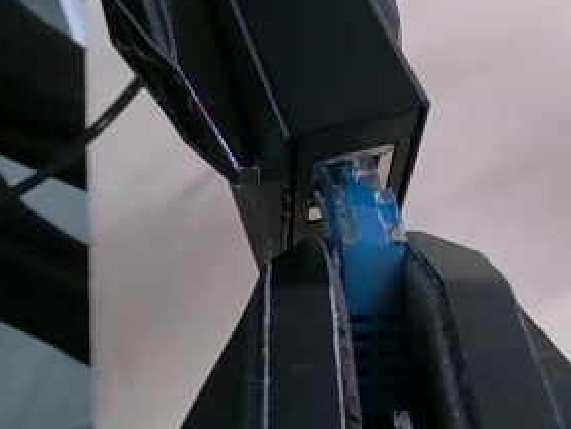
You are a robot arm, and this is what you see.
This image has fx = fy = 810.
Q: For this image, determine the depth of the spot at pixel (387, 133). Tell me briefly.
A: From the viewpoint of this photo, the spot at pixel (387, 133) is 0.101 meters away.
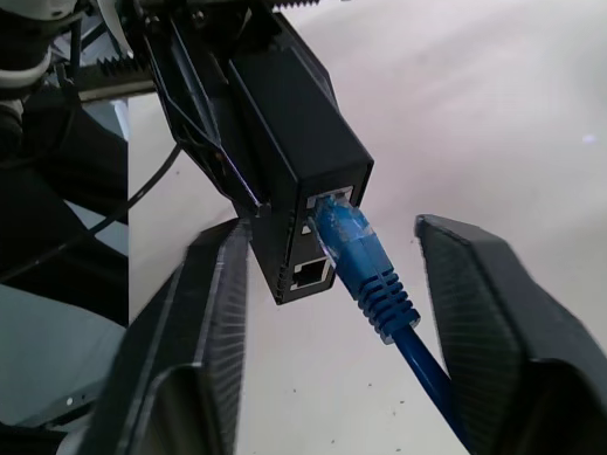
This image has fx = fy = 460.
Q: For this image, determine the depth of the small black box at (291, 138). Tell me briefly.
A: From the viewpoint of this photo, the small black box at (291, 138) is 0.103 meters away.
